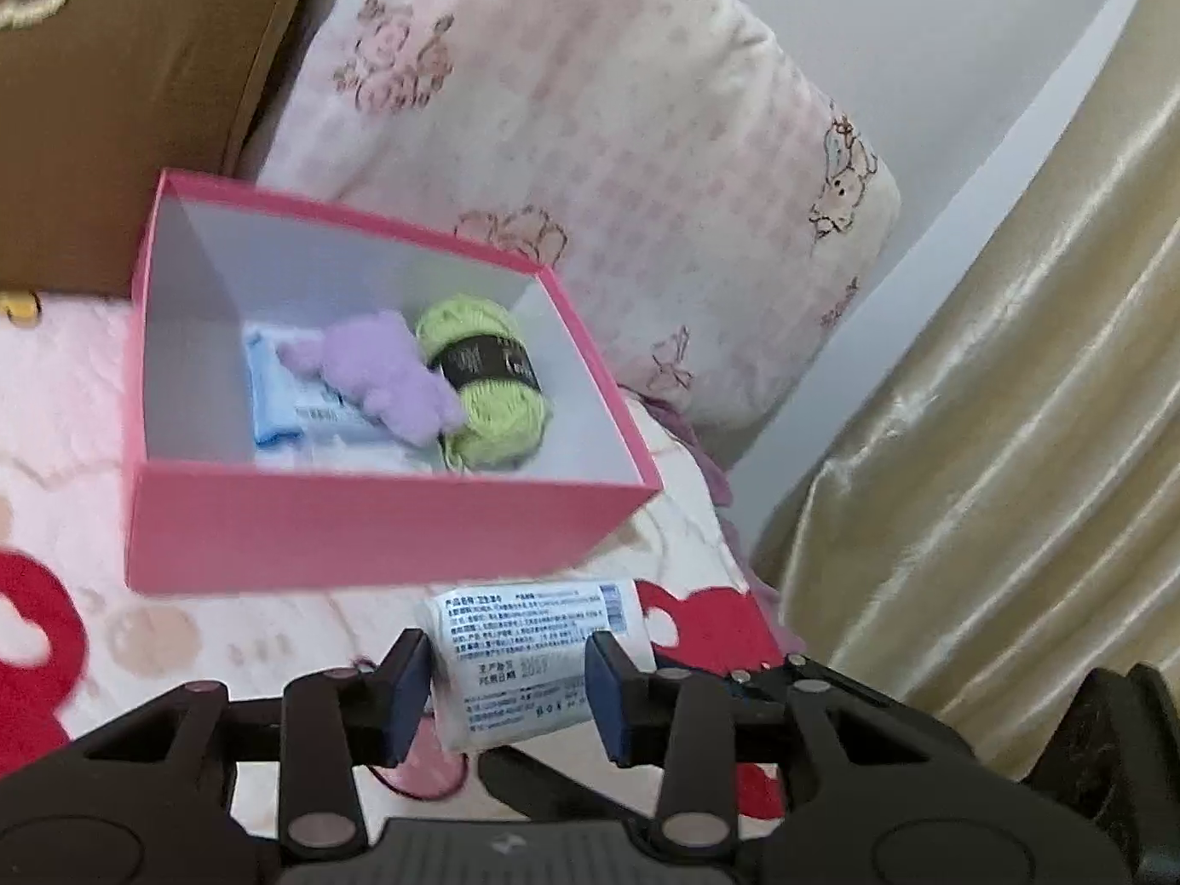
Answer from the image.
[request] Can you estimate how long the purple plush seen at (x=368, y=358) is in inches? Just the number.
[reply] 4.2
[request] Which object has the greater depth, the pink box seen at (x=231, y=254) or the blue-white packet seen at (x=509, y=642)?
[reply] pink box
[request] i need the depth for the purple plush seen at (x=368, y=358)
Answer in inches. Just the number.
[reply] 14.8
